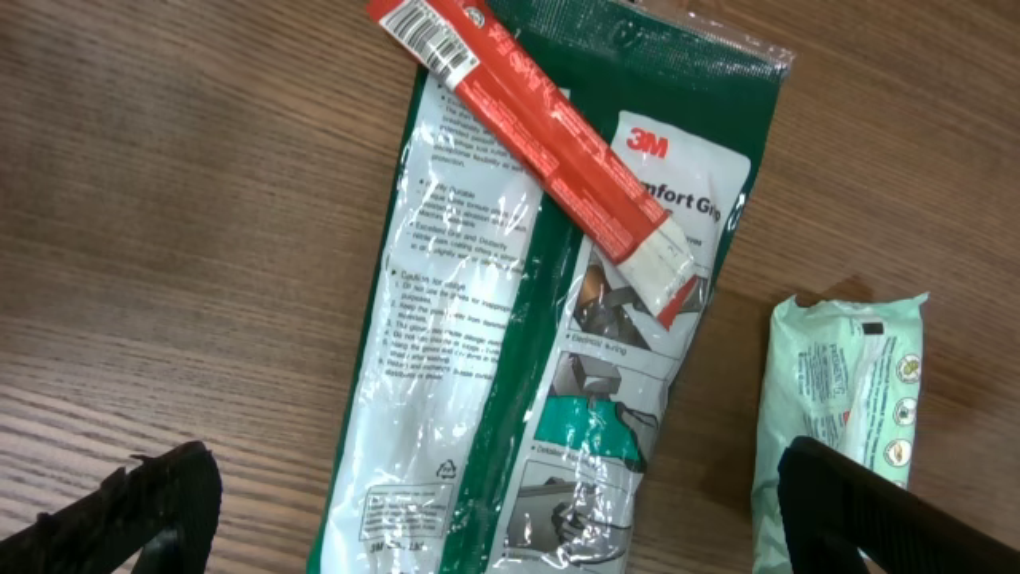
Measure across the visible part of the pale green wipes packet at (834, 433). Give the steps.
Physical size ≈ 6.7 cm
Opposite edges: (759, 427), (912, 440)
Size in pixels = √((912 - 759)² + (440 - 427)²) = 154 px
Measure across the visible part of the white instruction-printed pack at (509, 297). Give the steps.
Physical size ≈ 12.2 cm
Opposite edges: (378, 266), (690, 341)
Size in pixels = √((690 - 378)² + (341 - 266)²) = 321 px
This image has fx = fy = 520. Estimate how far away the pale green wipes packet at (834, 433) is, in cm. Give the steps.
Depth = focal length · physical size / size in pixels = 520 · 6.7 / 154 = 22.6 cm
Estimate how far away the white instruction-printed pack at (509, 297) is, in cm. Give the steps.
Depth = focal length · physical size / size in pixels = 520 · 12.2 / 321 = 19.8 cm
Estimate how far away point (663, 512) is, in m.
0.233
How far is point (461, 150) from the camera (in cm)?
18.3
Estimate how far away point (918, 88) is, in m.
0.227
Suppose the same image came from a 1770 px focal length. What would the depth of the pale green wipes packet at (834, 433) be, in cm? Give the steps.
Depth = focal length · physical size / size in pixels = 1770 · 6.7 / 154 = 77.0 cm
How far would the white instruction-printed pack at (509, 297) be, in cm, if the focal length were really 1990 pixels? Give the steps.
Depth = focal length · physical size / size in pixels = 1990 · 12.2 / 321 = 75.6 cm
